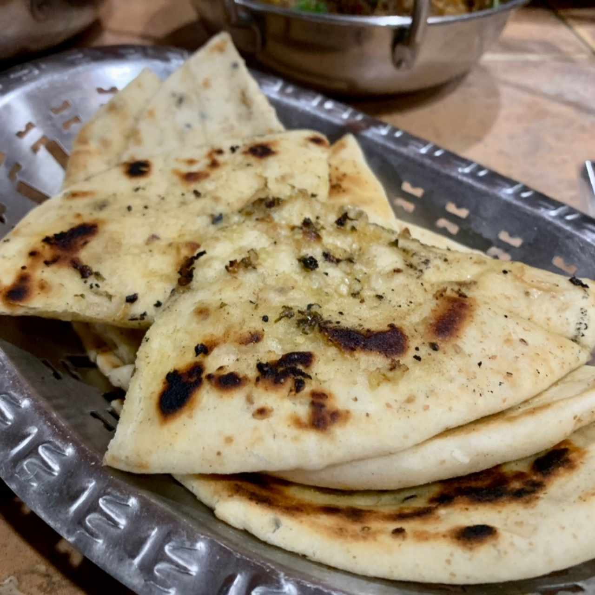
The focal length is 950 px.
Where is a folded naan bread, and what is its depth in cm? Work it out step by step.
Location: (204, 104)
Edge pixels: (124, 152), (254, 80)
Size in the image = sqrt((254 - 124)^2 + (152 - 80)^2) = 149 px
Real size: about 7.0 cm
Distance from the camera = focal length * real size / size in the image = 950 * 7.0 / 149 = 44.6 cm
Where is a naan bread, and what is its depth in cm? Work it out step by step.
Location: (333, 348)
Edge pixels: (134, 380), (591, 305)
Size in the image = sqrt((591 - 134)^2 + (380 - 305)^2) = 463 px
Real size: about 15.6 cm
Distance from the camera = focal length * real size / size in the image = 950 * 15.6 / 463 = 32.0 cm
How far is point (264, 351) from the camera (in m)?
0.317
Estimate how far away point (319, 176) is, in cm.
40.2
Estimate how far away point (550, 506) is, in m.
0.294
